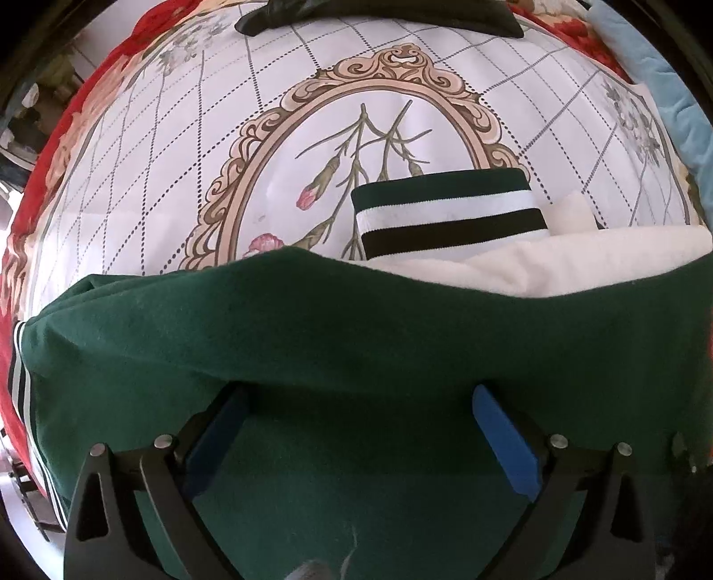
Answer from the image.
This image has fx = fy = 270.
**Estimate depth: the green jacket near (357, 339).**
Approx. 0.094 m

